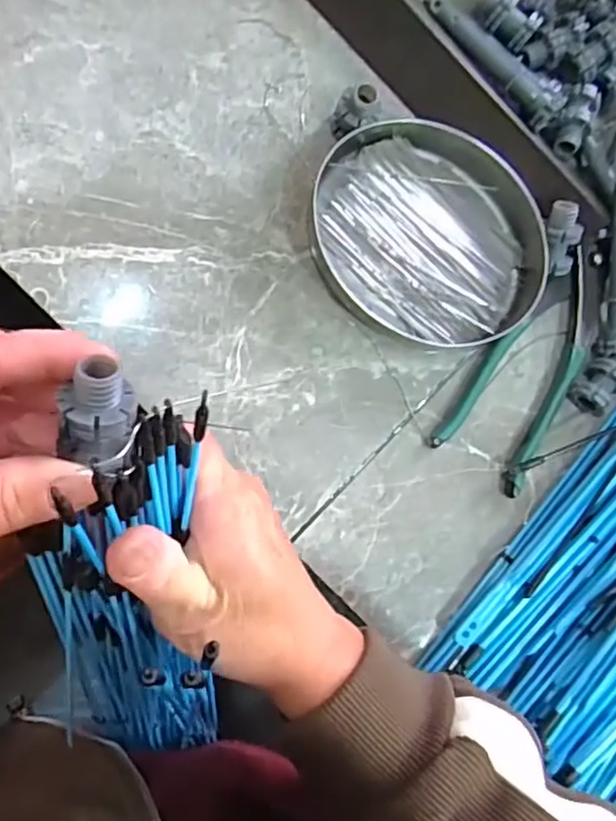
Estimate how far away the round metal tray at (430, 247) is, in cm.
37.4
